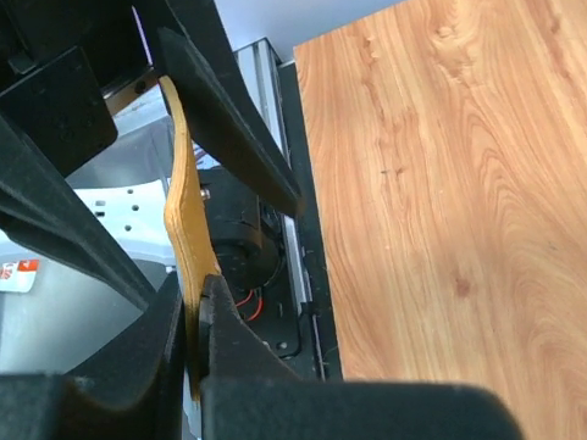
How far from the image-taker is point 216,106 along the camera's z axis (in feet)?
0.57

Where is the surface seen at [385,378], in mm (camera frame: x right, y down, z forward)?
(76, 135, 461)

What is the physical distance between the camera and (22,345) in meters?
0.64

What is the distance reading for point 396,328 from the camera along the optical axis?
18.68 inches

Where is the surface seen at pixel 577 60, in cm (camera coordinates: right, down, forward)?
(25.4, -14.5, 51.2)

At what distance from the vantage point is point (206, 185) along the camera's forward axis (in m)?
0.45

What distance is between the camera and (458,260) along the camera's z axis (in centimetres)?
47.9

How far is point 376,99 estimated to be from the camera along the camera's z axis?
1.900ft

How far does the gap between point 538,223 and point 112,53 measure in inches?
15.51

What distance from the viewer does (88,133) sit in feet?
0.62

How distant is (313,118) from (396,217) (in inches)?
6.25

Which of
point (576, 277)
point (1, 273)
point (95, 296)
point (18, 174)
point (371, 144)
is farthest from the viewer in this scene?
point (1, 273)

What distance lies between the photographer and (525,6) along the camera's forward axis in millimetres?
555

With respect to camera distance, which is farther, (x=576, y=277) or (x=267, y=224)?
(x=267, y=224)

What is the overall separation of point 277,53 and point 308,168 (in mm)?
203

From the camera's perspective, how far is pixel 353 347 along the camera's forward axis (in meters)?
0.48

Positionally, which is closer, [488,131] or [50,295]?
[488,131]

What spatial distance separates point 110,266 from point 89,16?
83 millimetres

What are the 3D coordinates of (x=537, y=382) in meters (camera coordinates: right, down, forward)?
(0.181, 0.122, 0.421)

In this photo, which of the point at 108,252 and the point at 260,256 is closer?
the point at 108,252

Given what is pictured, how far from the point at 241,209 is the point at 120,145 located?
353mm

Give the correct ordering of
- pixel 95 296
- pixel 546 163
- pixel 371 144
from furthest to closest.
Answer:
pixel 95 296
pixel 371 144
pixel 546 163

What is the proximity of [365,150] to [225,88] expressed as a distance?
402mm
